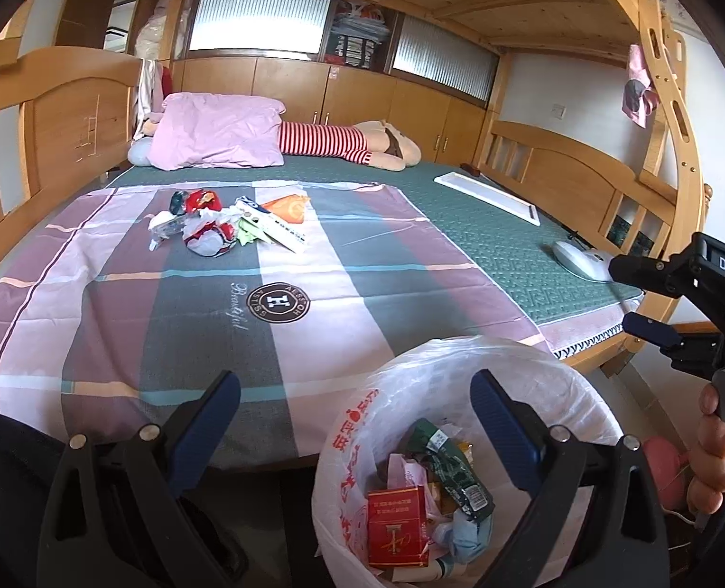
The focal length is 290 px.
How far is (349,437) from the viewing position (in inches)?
7.11

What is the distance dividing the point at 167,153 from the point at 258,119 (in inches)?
14.64

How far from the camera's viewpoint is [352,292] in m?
0.414

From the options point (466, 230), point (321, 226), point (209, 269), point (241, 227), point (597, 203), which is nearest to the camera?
point (209, 269)

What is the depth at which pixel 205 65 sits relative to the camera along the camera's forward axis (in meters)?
0.956

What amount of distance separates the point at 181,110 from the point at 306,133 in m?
0.529

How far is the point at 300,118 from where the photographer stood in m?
1.307

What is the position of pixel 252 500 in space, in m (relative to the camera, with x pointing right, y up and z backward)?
(-0.093, -0.178, -0.192)

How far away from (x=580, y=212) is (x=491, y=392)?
1.465m

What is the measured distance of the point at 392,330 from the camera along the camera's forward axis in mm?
366

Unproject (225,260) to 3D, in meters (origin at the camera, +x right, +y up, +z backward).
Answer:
(-0.212, 0.051, -0.413)

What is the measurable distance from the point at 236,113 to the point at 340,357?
1.041 metres

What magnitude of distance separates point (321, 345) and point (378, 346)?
0.221ft

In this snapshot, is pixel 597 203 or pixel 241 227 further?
pixel 597 203

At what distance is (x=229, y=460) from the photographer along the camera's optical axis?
0.700 ft

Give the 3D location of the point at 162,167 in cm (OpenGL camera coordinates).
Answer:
(-66.7, 42.6, -73.9)

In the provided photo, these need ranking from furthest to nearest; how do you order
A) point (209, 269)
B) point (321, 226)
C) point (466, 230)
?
point (466, 230) > point (321, 226) > point (209, 269)

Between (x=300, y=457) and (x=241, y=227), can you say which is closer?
(x=300, y=457)

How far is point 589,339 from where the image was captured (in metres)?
0.476

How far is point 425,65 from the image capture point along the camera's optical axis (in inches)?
51.55

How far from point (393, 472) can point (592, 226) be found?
1379 millimetres

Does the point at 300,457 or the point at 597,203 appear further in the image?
the point at 597,203

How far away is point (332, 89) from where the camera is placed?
1257 mm
